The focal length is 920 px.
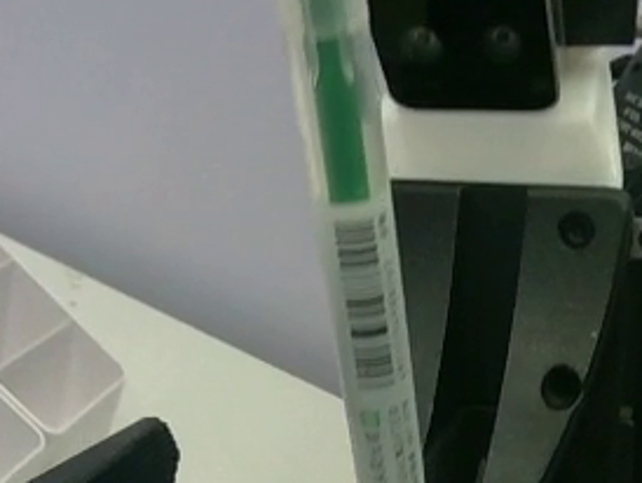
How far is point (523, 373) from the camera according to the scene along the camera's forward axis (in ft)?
0.576

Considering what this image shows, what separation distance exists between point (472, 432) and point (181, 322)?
69.3 cm

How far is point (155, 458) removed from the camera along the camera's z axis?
14.7 cm

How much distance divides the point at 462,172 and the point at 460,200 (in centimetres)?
2.0

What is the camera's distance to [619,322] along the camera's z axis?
0.620 ft

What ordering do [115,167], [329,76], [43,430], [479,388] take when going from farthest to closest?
[115,167] → [43,430] → [479,388] → [329,76]

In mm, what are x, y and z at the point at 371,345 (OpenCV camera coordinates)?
(7, 13, 117)

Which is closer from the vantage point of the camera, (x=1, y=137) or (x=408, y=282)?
(x=408, y=282)

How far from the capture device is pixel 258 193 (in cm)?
84.4

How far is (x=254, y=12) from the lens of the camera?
79.9 cm

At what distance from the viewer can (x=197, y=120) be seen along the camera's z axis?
0.845 m

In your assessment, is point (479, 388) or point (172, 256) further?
point (172, 256)

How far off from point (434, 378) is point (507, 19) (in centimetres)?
7.7

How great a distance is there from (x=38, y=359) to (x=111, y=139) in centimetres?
31.2

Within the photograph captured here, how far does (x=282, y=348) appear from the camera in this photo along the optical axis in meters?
0.881

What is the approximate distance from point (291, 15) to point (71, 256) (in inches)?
33.98

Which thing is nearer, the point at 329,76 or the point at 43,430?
the point at 329,76

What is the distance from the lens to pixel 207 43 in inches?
32.33

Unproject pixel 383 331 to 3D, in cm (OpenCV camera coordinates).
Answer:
(0.8, 1.2, 11.7)

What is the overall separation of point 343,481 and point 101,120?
39.8 centimetres

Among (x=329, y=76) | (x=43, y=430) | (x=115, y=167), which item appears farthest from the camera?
(x=115, y=167)

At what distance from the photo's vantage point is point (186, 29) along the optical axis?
32.45 inches

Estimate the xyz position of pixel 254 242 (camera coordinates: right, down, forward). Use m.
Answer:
(-0.059, 0.002, 0.860)
